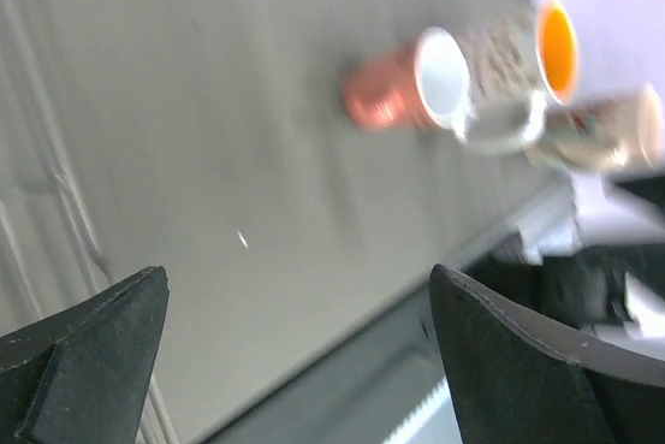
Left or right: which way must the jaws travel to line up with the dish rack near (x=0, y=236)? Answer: left
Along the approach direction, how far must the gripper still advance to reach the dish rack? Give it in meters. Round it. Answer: 0.07
